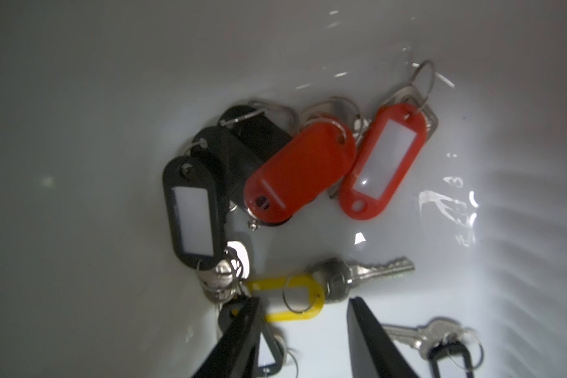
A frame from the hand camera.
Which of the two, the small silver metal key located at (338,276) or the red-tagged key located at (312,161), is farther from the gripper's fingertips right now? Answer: the red-tagged key
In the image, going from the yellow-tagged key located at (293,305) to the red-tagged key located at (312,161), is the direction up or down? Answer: up
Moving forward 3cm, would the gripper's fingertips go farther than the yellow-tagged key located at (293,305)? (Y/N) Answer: Y
